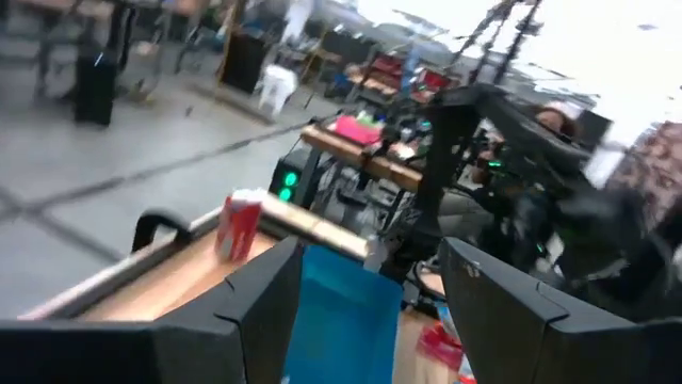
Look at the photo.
Camera-to-surface at (27, 271) range? In m, please. 1.44
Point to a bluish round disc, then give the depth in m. no bluish round disc visible
Determine whether the blue tray is located at a distance greater than 1.3 m from the camera. (Y/N) N
